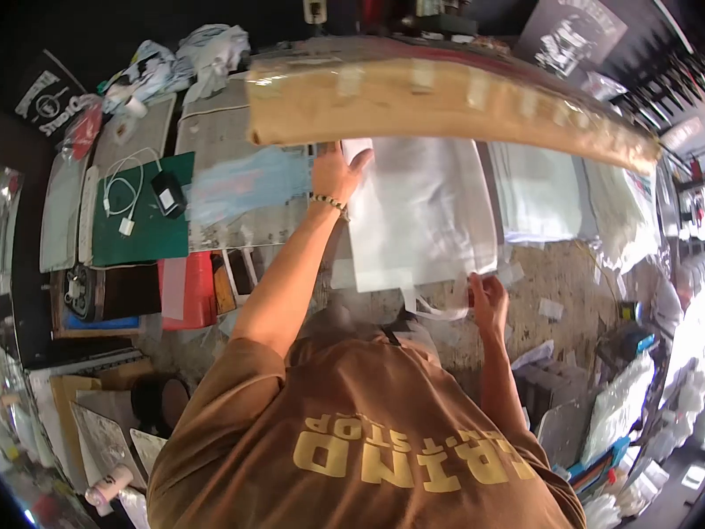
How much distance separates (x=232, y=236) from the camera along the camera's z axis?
620 mm

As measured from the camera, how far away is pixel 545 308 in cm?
134.4

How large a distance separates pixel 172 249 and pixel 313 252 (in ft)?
1.512

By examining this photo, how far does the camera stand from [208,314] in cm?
81.2

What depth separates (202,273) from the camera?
80.8cm

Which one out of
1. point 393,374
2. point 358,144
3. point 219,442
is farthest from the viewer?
point 358,144

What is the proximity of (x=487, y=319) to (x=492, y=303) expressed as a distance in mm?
31

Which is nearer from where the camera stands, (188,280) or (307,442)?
(307,442)

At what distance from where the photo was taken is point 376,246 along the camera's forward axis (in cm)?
50.6

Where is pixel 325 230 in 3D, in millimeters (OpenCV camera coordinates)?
(-43, -52, 419)

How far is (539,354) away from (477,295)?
4.514 feet

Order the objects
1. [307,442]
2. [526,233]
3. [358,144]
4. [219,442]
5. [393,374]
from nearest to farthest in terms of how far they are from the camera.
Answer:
[219,442] < [307,442] < [393,374] < [358,144] < [526,233]

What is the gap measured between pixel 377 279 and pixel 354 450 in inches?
13.61

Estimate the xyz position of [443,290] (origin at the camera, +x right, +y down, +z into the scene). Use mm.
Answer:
(181, 52, 517)

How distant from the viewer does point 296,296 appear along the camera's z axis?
38.1 cm

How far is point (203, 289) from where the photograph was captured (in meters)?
0.808

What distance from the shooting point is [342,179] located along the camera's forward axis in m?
0.426

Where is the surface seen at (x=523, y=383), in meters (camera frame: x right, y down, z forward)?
(0.912, 0.637, 1.135)

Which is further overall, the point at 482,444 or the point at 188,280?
the point at 188,280

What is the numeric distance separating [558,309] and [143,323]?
2.521 metres

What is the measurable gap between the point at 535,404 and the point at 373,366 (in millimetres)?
1339

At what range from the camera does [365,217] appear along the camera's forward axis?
1.659ft

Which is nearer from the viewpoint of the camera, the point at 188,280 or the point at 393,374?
the point at 393,374
